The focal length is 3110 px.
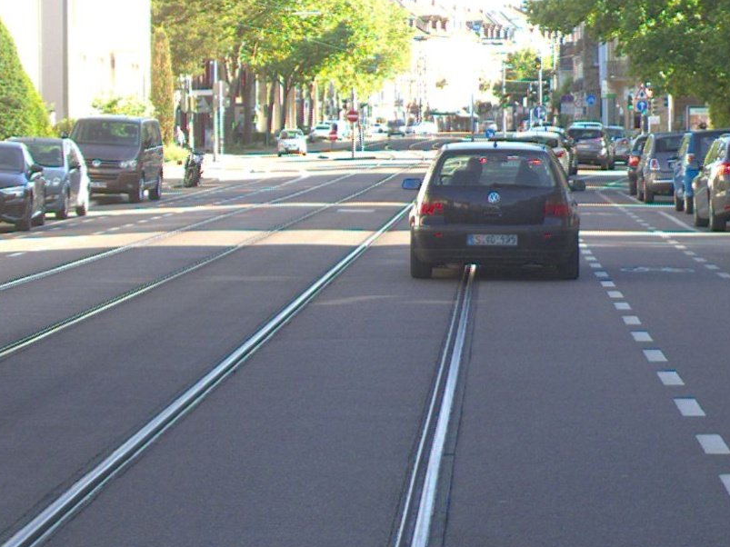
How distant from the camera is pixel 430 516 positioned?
40.4 ft

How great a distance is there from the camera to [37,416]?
1627 centimetres

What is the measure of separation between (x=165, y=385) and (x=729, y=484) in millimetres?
5694

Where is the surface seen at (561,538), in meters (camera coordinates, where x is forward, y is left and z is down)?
(11.61, -0.73, 0.98)

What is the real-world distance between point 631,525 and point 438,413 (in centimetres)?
469

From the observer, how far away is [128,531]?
11824 mm

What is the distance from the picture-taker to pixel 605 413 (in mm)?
16524

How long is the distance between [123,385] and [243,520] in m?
6.25

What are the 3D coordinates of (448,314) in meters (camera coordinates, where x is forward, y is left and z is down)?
(24.77, -0.66, 0.33)

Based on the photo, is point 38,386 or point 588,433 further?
point 38,386

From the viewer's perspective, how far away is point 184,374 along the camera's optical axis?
19061 millimetres

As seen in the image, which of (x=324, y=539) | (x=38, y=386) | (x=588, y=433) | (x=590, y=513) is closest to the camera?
(x=324, y=539)

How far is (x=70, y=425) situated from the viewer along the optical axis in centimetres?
1595

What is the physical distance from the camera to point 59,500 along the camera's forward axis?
12.9m

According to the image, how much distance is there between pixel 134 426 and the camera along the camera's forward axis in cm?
1597

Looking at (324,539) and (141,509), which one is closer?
(324,539)

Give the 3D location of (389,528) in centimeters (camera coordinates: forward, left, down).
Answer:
(1191, -10, 96)

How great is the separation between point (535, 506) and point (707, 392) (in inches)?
210

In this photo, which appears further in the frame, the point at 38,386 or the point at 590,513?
the point at 38,386

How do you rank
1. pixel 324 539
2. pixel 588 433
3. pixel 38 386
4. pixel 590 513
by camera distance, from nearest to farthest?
1. pixel 324 539
2. pixel 590 513
3. pixel 588 433
4. pixel 38 386

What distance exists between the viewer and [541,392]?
1767 cm

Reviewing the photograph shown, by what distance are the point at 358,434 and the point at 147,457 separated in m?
1.21

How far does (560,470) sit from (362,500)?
1.39 meters
